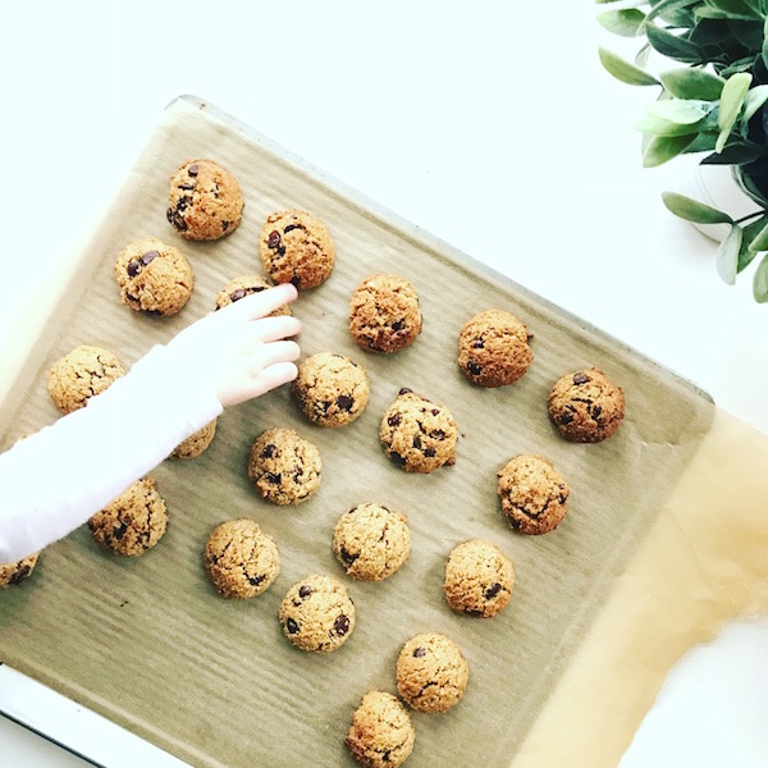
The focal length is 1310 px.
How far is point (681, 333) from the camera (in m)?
0.85
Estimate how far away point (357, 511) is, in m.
0.82
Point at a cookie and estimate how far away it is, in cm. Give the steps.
Location: (419, 433)
Endpoints: (393, 402), (444, 465)
Span in pixels = √((444 - 393)² + (465 - 402)²) = 81 px
Actual span ≈ 5.1 cm
Depth = focal length · actual span / span in pixels = 1310 · 5.1 / 81 = 82.5 cm
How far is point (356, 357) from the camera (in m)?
0.84
